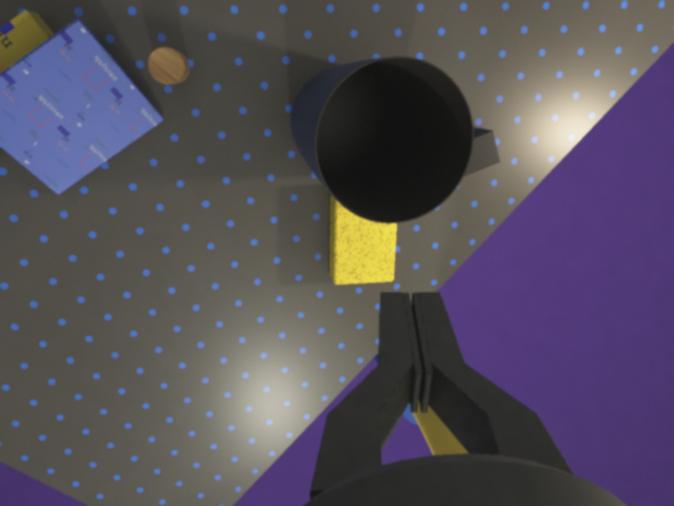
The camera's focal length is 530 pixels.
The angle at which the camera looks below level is 69°.
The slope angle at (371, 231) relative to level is 0°.
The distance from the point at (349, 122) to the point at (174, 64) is 198 millimeters.
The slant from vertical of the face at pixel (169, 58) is 90°.
